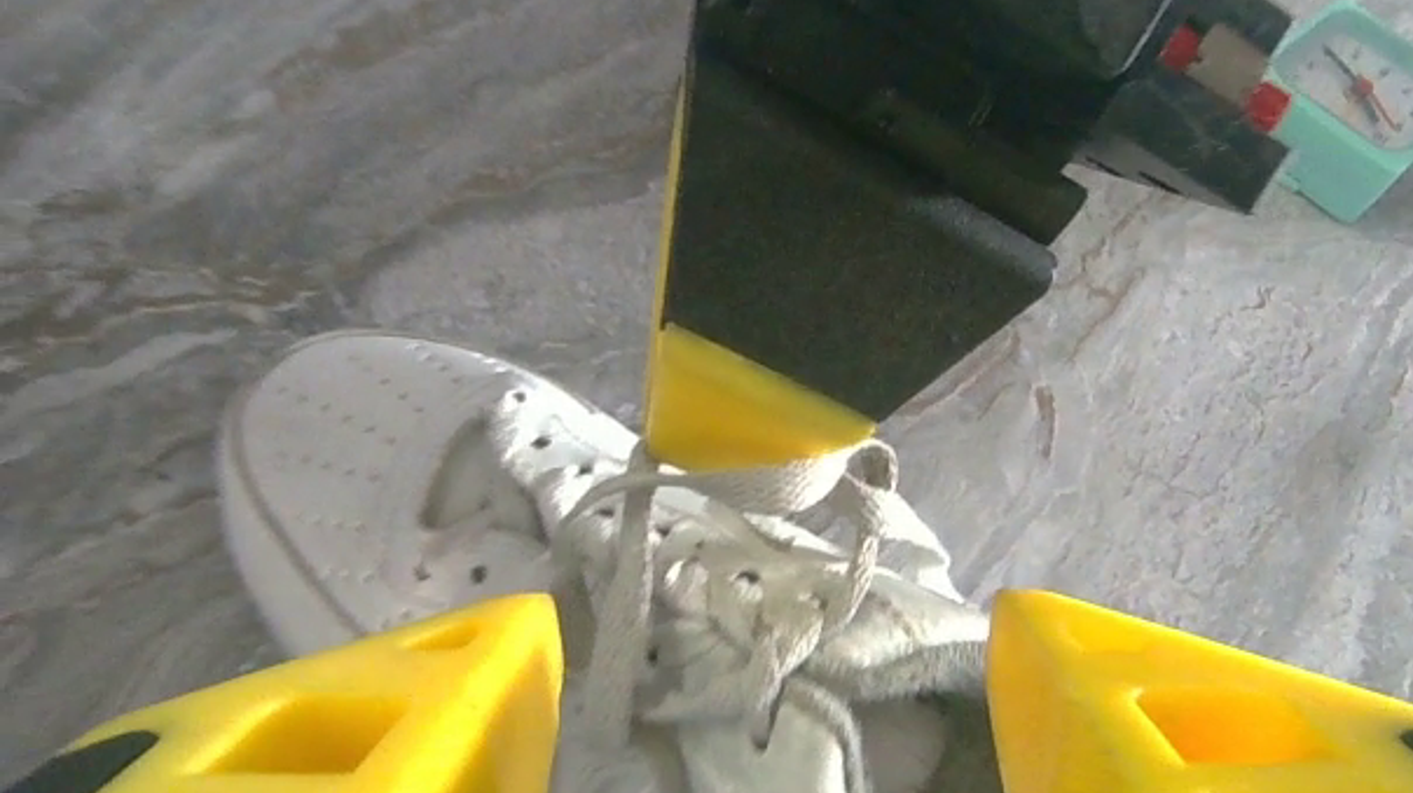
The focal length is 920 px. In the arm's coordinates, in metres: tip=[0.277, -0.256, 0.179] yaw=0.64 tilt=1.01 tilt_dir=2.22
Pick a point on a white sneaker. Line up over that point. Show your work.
White sneaker: pixel (777, 686)
Going straight down, the gripper lands at: (780, 730)
Gap right in the image ≈ -0.001 m
Gap up in the image ≈ 0.006 m
Image right, in the arm's axes = (cos(yaw), sin(yaw)) = (cos(0.64), sin(0.64)) = (0.802, 0.597)
Image up, in the arm's axes = (-sin(yaw), cos(yaw)) = (-0.597, 0.802)
Move = gap right × image right + gap up × image up = -0.001 × (0.802, 0.597) + 0.006 × (-0.597, 0.802) = (-0.004, 0.004) m
New position = tip + move = (0.277, -0.256) + (-0.004, 0.004) = (0.273, -0.252) m
Length of the move = √((-0.004)² + 0.004²) = 0.006 m
Lined up before moving (within 0.02 m)? 0.006 < 0.02, so yes
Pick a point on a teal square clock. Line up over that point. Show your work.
Teal square clock: pixel (1374, 101)
Going straight down, the gripper lands at: (780, 730)
Gap right in the image ≈ 0.208 m
Gap up in the image ≈ 0.208 m
Image right, in the arm's axes = (cos(yaw), sin(yaw)) = (cos(0.64), sin(0.64)) = (0.802, 0.597)
Image up, in the arm's axes = (-sin(yaw), cos(yaw)) = (-0.597, 0.802)
Move = gap right × image right + gap up × image up = 0.208 × (0.802, 0.597) + 0.208 × (-0.597, 0.802) = (0.043, 0.291) m
New position = tip + move = (0.277, -0.256) + (0.043, 0.291) = (0.320, 0.035) m
Length of the move = √(0.043² + 0.291²) = 0.294 m
Lined up before moving (within 0.02 m)? 0.294 ≥ 0.02, so no
